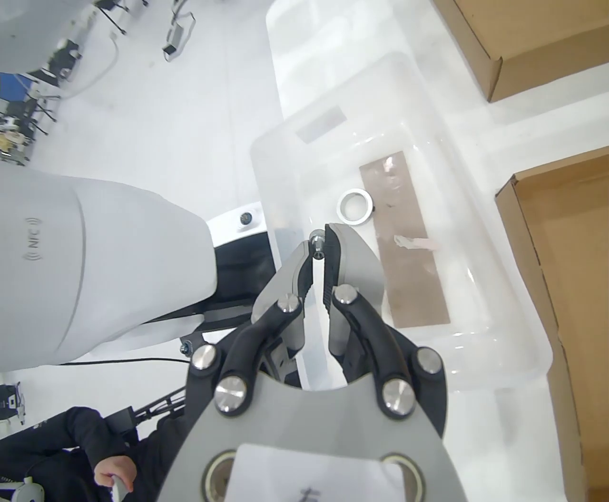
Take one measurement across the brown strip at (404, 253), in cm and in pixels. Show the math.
True size ≈ 21.4 cm
Edges: (380, 159), (423, 325)
Apparent size = √((423 − 380)² + (325 − 159)²) = 171 px
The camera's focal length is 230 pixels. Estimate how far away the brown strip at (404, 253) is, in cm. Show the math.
Distance = focal length × true size / apparent size = 230 × 21.4 / 171 = 28.8 cm
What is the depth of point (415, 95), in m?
0.232
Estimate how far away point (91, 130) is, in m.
2.235
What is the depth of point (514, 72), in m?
0.211
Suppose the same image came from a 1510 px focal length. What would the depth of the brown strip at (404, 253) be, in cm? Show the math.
Distance = focal length × true size / apparent size = 1510 × 21.4 / 171 = 189.0 cm
